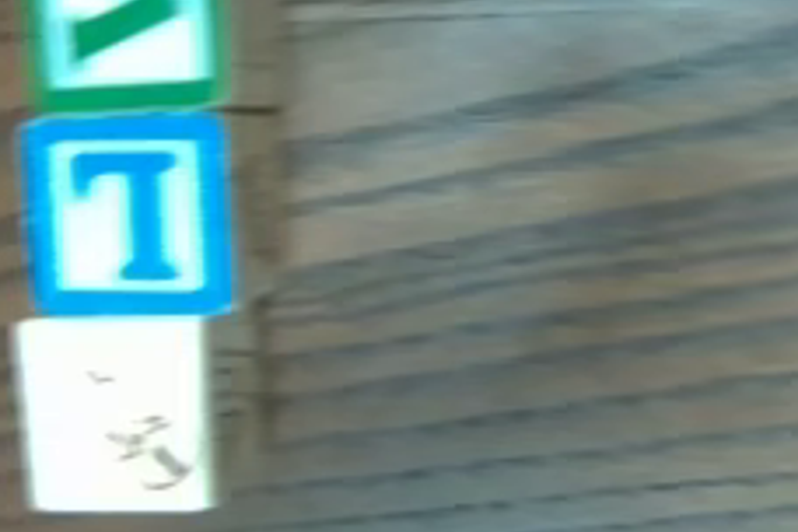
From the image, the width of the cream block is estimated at 30 mm.
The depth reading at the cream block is 172 mm.
